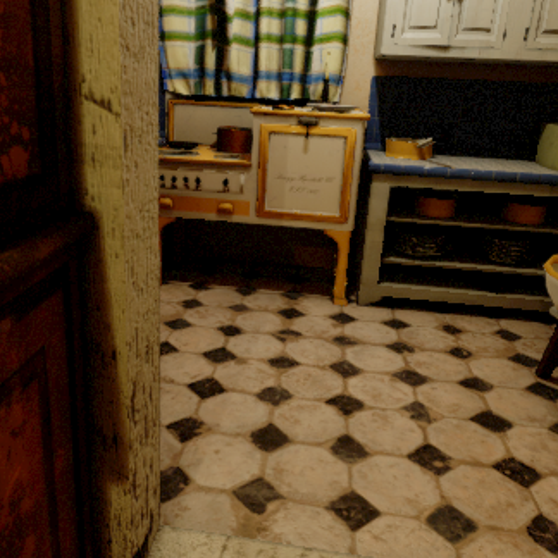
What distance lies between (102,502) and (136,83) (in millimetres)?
901

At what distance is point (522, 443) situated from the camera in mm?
2070

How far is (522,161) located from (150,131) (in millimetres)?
2832

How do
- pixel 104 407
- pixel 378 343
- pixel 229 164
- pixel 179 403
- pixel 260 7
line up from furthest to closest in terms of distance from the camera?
1. pixel 260 7
2. pixel 229 164
3. pixel 378 343
4. pixel 179 403
5. pixel 104 407

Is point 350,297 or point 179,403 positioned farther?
point 350,297

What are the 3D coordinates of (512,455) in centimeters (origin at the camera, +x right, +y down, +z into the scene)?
(80, 61, 200)

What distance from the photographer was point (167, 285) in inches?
130

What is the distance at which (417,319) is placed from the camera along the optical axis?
10.1ft

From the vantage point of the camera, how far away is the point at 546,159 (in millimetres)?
3103

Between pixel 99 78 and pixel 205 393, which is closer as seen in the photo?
pixel 99 78

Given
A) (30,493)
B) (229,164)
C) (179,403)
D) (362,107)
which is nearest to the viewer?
(30,493)

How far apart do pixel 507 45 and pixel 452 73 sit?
52 cm

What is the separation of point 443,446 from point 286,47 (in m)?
2.40

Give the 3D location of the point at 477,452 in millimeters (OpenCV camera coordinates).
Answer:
(684, 598, 2001)

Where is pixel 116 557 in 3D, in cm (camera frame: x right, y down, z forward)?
(-38, 64, 128)

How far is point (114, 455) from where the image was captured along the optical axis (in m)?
1.18

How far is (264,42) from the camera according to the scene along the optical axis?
3259mm

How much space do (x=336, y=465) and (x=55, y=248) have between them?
133 centimetres

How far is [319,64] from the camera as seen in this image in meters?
3.25

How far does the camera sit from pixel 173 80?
11.1 feet

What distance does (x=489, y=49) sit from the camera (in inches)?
111

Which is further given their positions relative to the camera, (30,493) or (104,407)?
(104,407)

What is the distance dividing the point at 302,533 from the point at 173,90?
8.98 feet
